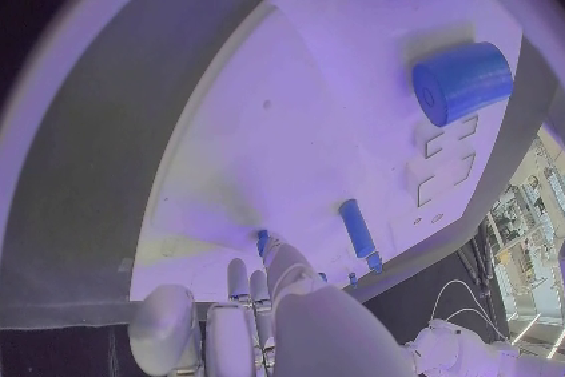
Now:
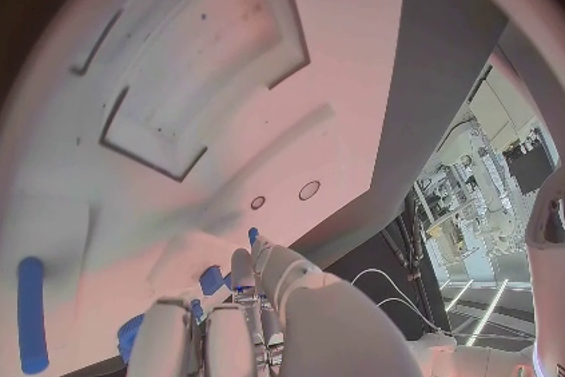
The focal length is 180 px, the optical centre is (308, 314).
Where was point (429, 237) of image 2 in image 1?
[498, 262]
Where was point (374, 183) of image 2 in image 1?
[464, 214]
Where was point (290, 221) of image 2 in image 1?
[418, 233]
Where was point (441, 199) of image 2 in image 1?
[510, 222]
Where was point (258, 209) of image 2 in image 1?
[414, 223]
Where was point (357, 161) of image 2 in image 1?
[459, 202]
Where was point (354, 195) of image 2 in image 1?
[451, 221]
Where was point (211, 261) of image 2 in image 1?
[377, 247]
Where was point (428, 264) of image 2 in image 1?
[496, 287]
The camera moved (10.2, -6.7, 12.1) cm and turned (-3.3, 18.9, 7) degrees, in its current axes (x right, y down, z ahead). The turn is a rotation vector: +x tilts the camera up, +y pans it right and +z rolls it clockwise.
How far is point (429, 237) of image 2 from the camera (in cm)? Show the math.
Same point in image 1: (498, 262)
Lens distortion: too large to triangulate
Depth by eye ≈ 259.7 cm
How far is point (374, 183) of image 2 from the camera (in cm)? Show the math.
Same point in image 1: (464, 214)
Lens distortion: too large to triangulate
Depth by eye ≈ 22.3 cm
